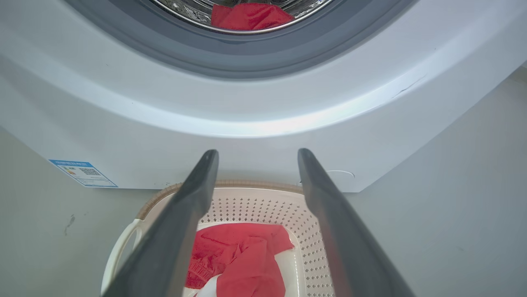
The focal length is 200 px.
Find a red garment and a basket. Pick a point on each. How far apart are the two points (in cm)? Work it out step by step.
Red garment: pixel (251, 15), depth ≈ 27.3 cm
Basket: pixel (258, 202), depth ≈ 36.5 cm
Offset across the image ≈ 28.0 cm
Depth offset = 36.5 - 27.3 = 9.2 cm
Distance = √(offset across the image² + depth offset²) = √(28.0² + 9.2²) = 29.5 cm
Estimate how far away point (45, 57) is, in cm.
19.3
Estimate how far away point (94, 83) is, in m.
0.22
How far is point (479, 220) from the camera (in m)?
0.49
